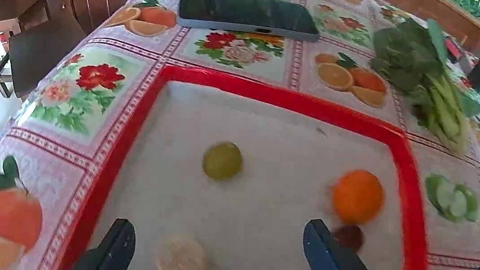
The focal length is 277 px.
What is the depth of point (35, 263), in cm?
13.0
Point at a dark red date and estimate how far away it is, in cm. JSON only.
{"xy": [349, 237], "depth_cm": 14.7}
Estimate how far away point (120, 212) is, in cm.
15.8
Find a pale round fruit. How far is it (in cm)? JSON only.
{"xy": [181, 260], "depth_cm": 12.4}
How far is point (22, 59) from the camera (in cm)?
64.8
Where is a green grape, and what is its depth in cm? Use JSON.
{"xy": [221, 160], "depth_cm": 16.7}
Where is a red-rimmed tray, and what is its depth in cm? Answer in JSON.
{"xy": [408, 159], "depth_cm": 17.7}
